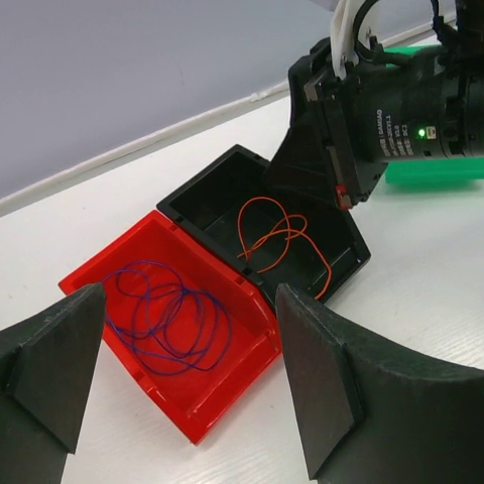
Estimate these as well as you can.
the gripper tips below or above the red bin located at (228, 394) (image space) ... above
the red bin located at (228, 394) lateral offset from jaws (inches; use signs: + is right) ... 1.0
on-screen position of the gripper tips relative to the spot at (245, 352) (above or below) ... above
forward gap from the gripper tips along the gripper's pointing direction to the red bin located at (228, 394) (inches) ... 1.1
